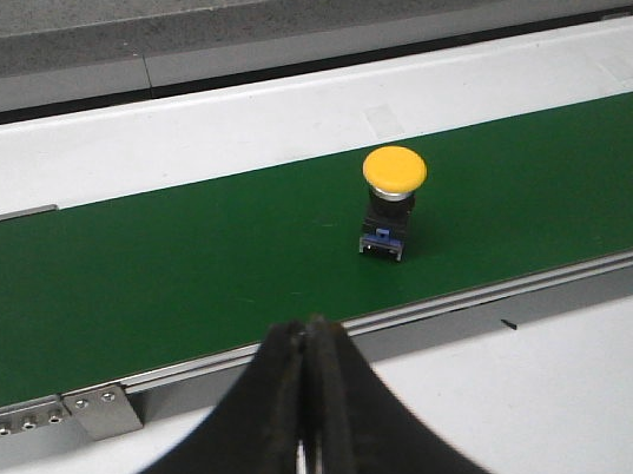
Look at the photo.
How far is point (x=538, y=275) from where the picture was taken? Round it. about 40 centimetres
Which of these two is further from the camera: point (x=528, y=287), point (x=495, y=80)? point (x=495, y=80)
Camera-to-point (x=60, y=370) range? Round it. about 35 centimetres
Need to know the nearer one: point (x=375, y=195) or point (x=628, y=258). point (x=375, y=195)
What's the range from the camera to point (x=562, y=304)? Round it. about 46 centimetres
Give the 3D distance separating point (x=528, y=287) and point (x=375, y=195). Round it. about 13 centimetres
